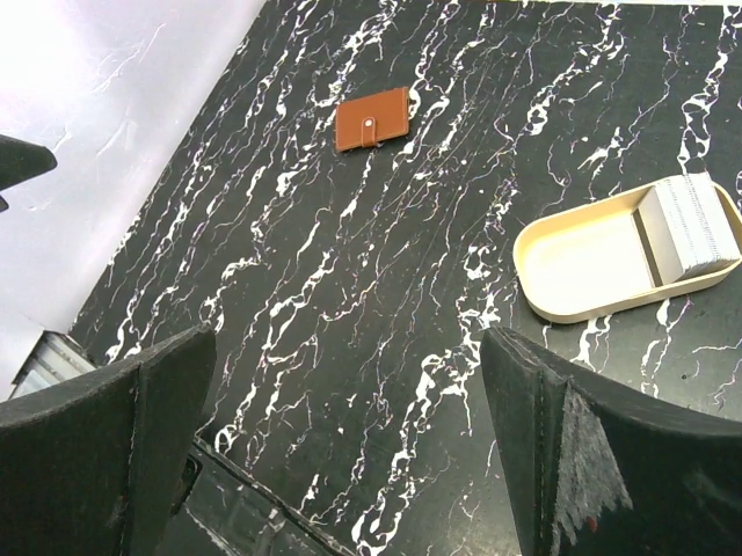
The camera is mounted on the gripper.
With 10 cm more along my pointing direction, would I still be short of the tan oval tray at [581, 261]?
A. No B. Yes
B
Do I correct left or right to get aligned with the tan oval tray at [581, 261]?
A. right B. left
A
